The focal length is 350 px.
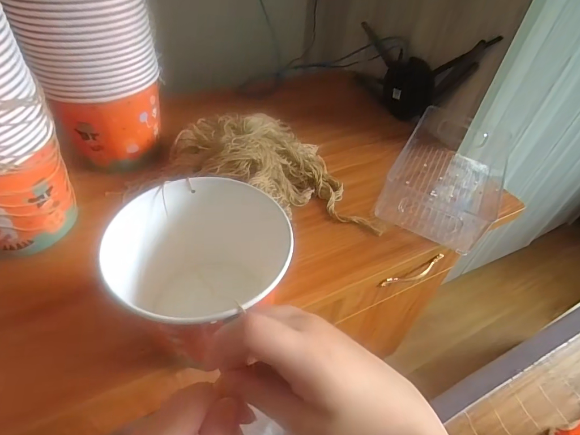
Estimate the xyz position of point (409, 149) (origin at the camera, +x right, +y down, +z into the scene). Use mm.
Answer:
(220, -125, 642)

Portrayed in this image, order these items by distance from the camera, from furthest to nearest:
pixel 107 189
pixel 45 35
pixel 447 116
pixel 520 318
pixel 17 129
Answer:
pixel 520 318 → pixel 447 116 → pixel 107 189 → pixel 45 35 → pixel 17 129

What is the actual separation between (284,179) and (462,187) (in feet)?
1.020

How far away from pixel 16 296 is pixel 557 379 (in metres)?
0.959

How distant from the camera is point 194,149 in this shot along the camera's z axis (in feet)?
1.720

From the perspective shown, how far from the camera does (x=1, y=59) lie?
32.9 cm

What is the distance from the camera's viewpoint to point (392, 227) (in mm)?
516

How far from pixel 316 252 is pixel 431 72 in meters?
0.423

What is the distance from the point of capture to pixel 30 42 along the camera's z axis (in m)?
0.409

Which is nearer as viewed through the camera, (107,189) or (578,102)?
(107,189)

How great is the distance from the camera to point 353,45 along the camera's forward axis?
806 mm

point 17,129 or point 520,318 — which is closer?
point 17,129

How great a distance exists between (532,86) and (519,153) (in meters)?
0.219

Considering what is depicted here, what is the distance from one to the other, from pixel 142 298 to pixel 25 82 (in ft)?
0.833

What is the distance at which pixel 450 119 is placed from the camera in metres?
0.646

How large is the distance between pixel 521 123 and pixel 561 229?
1387mm

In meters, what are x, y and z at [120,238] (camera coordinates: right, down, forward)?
(-0.155, 0.019, 0.320)

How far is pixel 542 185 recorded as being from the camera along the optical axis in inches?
41.20

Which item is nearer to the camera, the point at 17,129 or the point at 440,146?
the point at 17,129

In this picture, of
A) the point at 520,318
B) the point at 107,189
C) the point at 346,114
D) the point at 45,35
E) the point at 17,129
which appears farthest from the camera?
the point at 520,318

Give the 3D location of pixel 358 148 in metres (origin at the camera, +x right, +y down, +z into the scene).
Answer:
(0.130, -0.132, 0.663)

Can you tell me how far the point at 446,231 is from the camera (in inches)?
20.27

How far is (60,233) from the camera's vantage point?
46.3 centimetres
